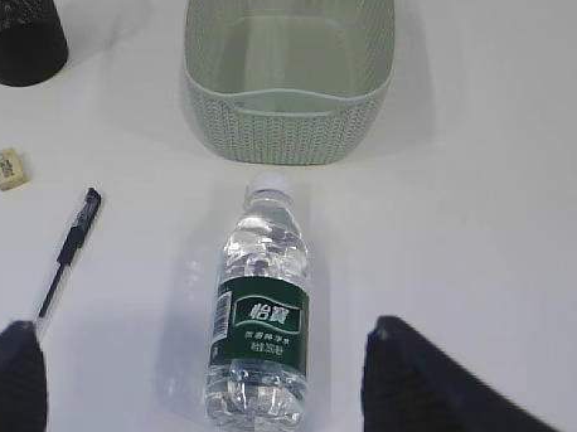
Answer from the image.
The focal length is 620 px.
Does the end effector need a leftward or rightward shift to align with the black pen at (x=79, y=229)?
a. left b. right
a

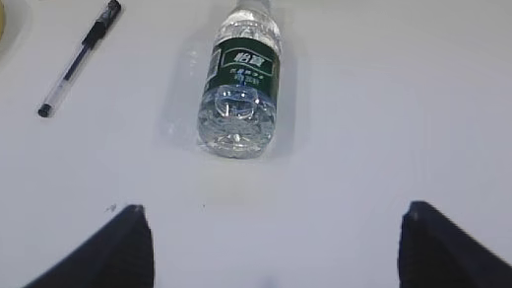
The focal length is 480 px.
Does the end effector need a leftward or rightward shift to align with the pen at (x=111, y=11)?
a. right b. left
b

